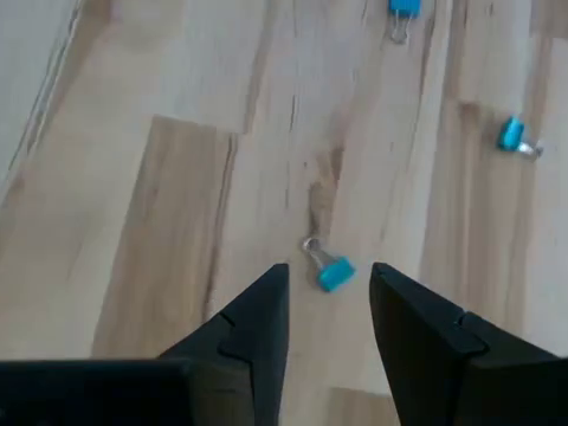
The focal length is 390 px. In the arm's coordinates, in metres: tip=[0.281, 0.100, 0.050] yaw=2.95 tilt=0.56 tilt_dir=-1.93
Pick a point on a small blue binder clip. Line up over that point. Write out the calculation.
Small blue binder clip: pixel (333, 271)
Spot straight below the gripper: (308, 283)
Error right in the picture ~ 0.010 m
Error up in the picture ~ 0.005 m
Picture right, in the arm's axes = (cos(yaw), sin(yaw)) = (cos(2.95), sin(2.95)) = (-0.982, 0.190)
Picture up, in the arm's axes = (-sin(yaw), cos(yaw)) = (-0.190, -0.982)
Move = error right * picture right + error up * picture up = 0.010 * (-0.982, 0.190) + 0.005 * (-0.190, -0.982) = (-0.011, -0.003) m
Target = tip + move = (0.281, 0.100) + (-0.011, -0.003) = (0.270, 0.097) m
Length of the move = sqrt((-0.011)**2 + (-0.003)**2) = 0.011 m
Lined up before the move (within 0.02 m)? 0.011 < 0.02, so yes
